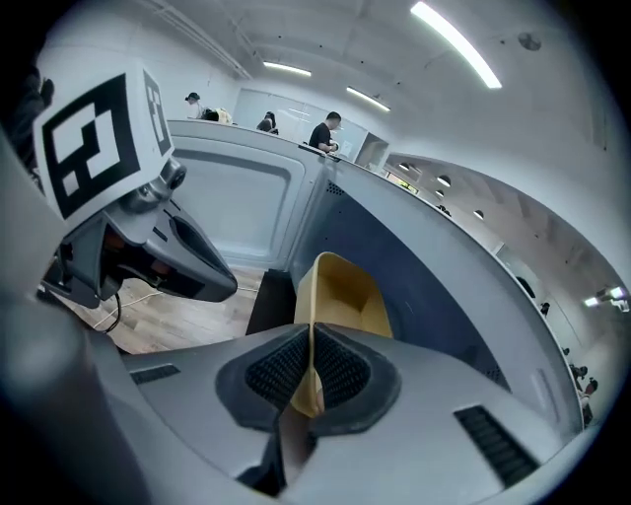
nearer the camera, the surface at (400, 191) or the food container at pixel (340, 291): The surface at (400, 191)
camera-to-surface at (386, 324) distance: 6.5in
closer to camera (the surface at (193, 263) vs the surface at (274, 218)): The surface at (193, 263)
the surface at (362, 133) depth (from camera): 160.0in
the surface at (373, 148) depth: 176.2in
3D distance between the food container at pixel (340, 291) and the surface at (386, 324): 2.9in
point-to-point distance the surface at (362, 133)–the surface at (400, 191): 224.8in
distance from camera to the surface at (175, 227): 4.1in
